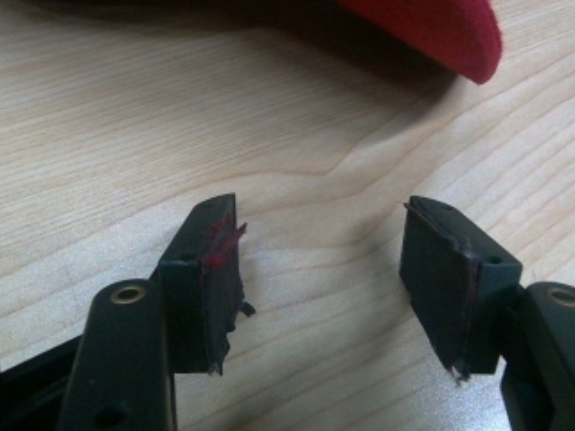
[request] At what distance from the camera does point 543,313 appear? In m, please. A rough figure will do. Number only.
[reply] 0.06
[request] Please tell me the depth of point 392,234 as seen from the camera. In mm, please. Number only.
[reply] 114
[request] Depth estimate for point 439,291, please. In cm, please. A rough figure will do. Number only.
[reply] 8
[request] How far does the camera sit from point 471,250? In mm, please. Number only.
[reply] 71
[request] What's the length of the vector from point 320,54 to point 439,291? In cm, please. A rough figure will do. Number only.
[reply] 10
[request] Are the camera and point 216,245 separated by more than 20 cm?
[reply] no
